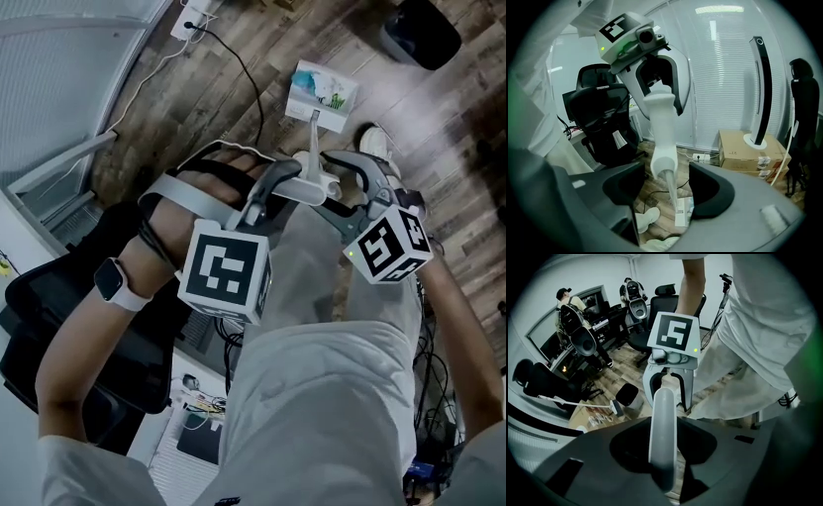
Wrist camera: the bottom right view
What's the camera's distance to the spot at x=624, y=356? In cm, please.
151.1
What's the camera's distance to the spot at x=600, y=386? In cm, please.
109.6
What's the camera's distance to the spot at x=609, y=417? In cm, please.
72.8
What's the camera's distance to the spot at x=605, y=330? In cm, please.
133.9
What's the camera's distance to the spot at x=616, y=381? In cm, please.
112.9
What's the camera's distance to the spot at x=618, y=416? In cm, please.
81.0
